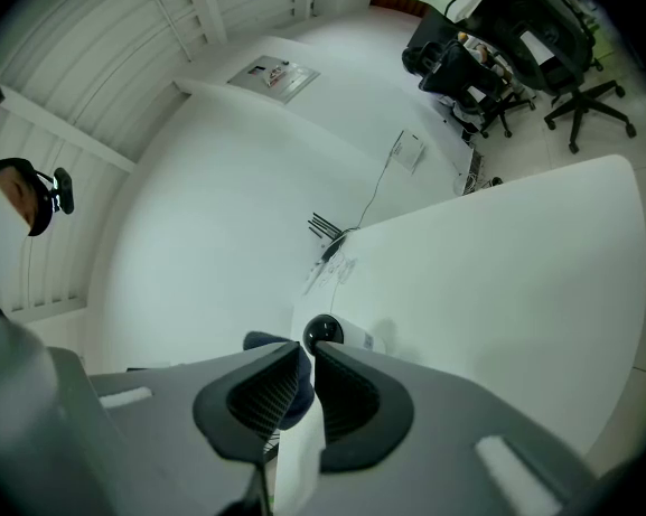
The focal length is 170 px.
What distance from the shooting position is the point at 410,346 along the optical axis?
0.628 ft

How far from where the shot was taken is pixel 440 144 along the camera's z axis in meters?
1.076

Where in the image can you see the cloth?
(255,338)

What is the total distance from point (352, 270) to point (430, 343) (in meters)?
0.395

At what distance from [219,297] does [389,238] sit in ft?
3.789

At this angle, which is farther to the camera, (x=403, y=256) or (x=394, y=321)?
(x=403, y=256)

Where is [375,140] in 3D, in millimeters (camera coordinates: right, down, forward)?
(366, -791, 999)

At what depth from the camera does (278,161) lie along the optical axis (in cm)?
109.9

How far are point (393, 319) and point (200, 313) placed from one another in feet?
4.366

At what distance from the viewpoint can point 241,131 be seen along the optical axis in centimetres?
105.0

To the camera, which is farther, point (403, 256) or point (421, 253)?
point (403, 256)

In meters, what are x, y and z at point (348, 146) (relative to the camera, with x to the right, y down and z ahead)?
(0.174, -0.717, 0.976)

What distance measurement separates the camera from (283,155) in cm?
110.4

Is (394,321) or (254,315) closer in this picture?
(394,321)

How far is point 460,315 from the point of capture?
0.155 metres

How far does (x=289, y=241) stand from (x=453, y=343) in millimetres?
1077

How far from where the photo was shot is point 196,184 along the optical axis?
3.337 ft

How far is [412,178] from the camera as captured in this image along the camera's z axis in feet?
3.420
